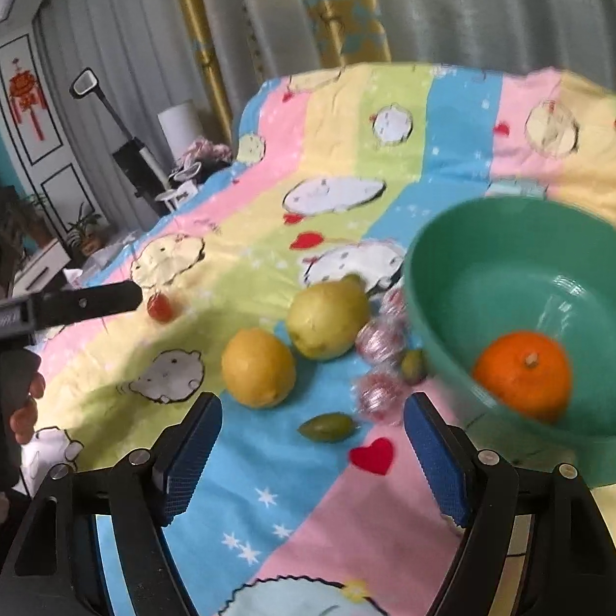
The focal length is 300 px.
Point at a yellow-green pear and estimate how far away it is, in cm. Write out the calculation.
Location: (327, 319)
Edge pixels: (288, 332), (370, 307)
Size in pixels = √((370 − 288)² + (332 − 307)²) = 86 px
Real size ≈ 6.2 cm
Depth = focal length × real size ÷ size in pixels = 300 × 6.2 ÷ 86 = 21.6 cm
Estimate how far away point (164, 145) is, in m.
1.253
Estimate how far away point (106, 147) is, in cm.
136.2
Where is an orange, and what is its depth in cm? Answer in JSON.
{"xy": [523, 374], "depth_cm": 12.8}
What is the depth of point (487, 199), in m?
0.199
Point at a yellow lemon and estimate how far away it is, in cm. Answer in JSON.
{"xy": [258, 367], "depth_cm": 19.0}
